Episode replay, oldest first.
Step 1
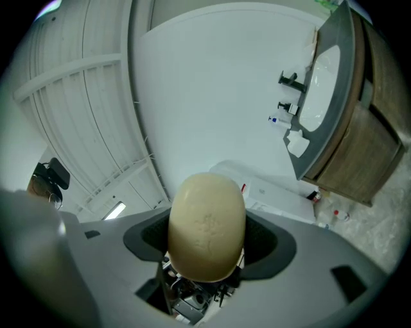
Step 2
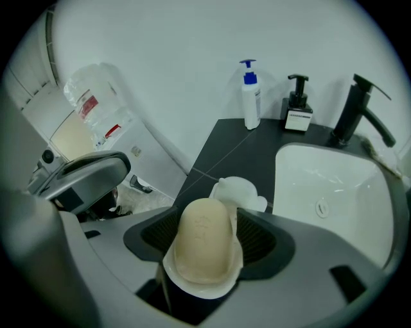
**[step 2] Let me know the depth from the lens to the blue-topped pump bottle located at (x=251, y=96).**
0.18 m.

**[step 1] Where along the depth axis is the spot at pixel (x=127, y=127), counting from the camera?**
1.40 m.

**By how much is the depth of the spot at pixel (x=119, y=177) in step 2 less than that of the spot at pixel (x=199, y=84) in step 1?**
0.66 m.

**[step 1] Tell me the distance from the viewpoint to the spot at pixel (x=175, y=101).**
0.95 m.

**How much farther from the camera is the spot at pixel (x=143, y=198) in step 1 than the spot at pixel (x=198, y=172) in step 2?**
2.10 m.

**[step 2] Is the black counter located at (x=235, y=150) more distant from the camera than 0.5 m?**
No.

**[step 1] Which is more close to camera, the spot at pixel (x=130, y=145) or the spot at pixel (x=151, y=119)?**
The spot at pixel (x=151, y=119).

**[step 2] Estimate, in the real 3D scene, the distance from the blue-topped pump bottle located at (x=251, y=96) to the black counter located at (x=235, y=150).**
0.13 m.

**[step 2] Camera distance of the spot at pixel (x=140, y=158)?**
0.57 m.

